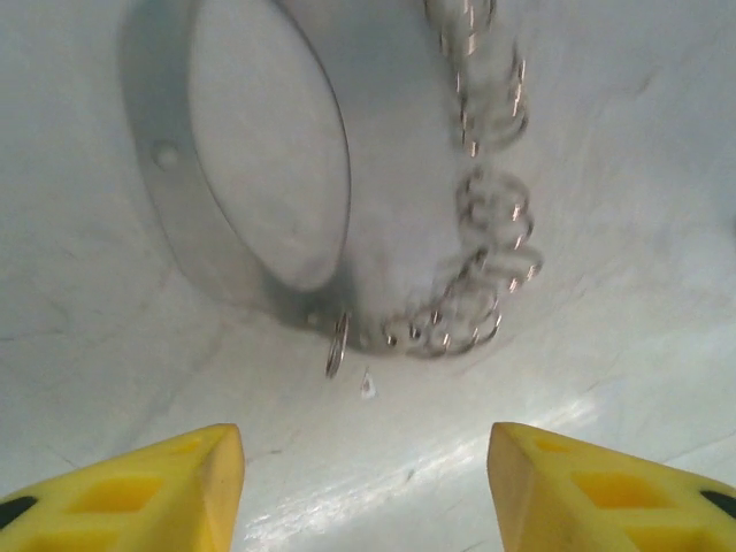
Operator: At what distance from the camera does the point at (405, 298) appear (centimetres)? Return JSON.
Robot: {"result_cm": 16.3}
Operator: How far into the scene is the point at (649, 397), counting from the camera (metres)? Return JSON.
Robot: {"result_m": 0.173}
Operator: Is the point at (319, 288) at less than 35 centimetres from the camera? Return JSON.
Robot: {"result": true}
